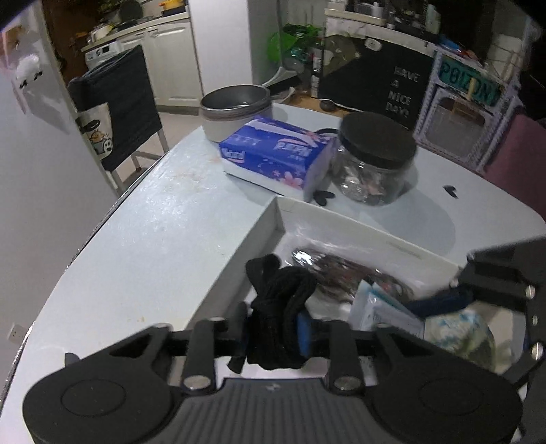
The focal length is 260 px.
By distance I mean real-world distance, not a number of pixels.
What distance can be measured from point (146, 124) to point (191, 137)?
0.83 m

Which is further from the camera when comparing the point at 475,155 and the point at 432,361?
the point at 475,155

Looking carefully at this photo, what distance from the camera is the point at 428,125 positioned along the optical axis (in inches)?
42.41

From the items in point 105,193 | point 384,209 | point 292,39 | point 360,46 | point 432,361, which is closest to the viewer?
point 432,361

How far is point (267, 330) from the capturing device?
0.425ft

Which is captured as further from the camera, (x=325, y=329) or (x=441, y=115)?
(x=441, y=115)

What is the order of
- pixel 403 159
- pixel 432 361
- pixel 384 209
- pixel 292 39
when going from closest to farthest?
pixel 432 361 → pixel 403 159 → pixel 384 209 → pixel 292 39

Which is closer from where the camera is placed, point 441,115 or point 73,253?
point 73,253

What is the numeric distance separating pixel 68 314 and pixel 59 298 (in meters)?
0.03

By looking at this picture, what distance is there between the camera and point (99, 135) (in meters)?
0.74

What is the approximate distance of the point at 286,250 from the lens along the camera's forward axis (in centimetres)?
25.6

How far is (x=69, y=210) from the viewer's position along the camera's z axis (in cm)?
70.7

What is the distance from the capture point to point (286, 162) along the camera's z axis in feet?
0.84

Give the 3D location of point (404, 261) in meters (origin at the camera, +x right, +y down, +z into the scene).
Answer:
(0.126, 0.012, 0.218)

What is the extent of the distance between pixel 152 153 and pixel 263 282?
1647 millimetres

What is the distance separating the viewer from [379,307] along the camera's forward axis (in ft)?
0.56

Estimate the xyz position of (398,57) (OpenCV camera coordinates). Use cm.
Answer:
(64.6, -97.7, 89.7)

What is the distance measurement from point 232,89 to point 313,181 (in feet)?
0.77

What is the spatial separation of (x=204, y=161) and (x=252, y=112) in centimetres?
9.7

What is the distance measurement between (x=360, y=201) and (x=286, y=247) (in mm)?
114

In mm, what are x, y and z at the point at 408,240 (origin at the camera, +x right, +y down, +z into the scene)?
(157, -10, 263)

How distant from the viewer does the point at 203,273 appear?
0.25 m

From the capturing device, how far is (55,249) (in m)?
0.68
